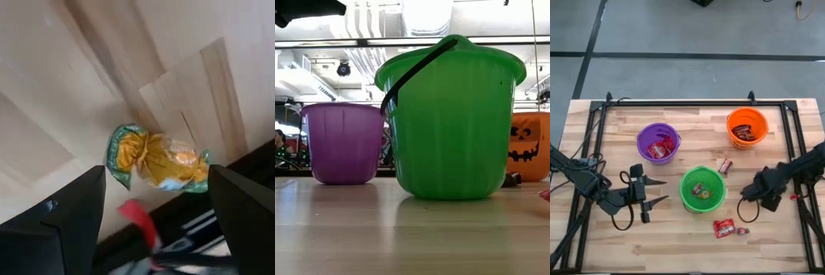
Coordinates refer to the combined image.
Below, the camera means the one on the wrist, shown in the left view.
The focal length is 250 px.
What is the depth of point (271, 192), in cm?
8.0
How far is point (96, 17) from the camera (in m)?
0.088
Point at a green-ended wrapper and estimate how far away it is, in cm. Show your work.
Location: (156, 160)
Edge pixels: (155, 187), (158, 133)
Span in pixels = sqrt((158 - 155)^2 + (187 - 133)^2) = 54 px
Physical span ≈ 2.6 cm
Distance = focal length * physical span / span in pixels = 250 * 2.6 / 54 = 12.0 cm
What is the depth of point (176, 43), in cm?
10.4
